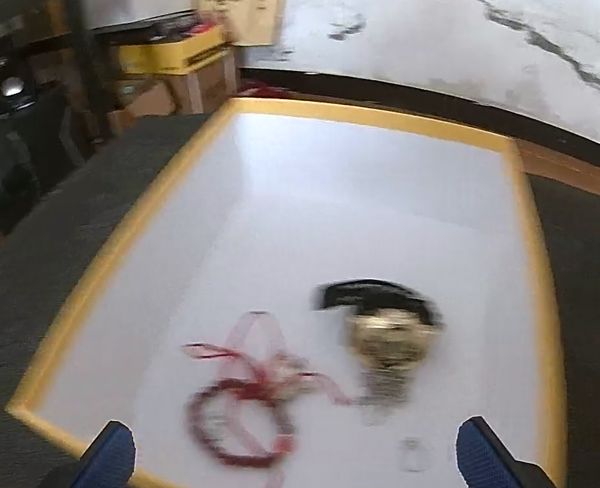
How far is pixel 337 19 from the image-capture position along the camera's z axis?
4.642ft

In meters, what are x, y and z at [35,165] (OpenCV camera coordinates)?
(-0.666, -0.228, 0.857)

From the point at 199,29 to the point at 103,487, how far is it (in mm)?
1396

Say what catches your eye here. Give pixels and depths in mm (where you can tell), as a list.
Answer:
- red bead bracelet (238, 428)
- silvery chain (381, 396)
- gold watch (389, 335): 247 mm

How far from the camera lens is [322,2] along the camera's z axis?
137.9cm

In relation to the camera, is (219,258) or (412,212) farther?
(412,212)

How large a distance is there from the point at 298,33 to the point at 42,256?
4.798 feet

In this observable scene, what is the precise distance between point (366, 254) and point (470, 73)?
4.528 feet

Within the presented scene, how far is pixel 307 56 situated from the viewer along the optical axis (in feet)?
5.134

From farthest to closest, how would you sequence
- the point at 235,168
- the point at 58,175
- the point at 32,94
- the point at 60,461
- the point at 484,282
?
the point at 58,175 > the point at 32,94 > the point at 235,168 > the point at 484,282 > the point at 60,461

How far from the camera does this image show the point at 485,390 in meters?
0.246

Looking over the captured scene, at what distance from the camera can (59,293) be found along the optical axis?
32.7 centimetres

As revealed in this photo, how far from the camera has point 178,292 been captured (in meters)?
0.298

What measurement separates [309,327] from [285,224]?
116 mm

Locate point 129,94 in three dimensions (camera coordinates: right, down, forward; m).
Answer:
(-0.541, -0.502, 1.164)

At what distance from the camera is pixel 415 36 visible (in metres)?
1.362

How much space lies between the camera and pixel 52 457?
0.216 meters

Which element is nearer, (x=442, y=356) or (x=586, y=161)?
(x=442, y=356)
